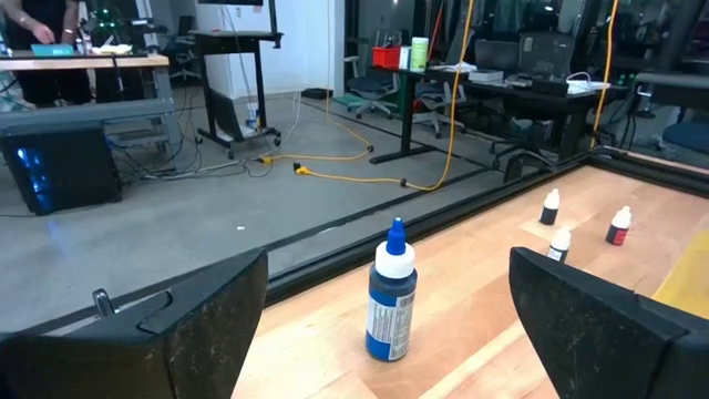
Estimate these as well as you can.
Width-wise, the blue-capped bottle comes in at 32 millimeters.
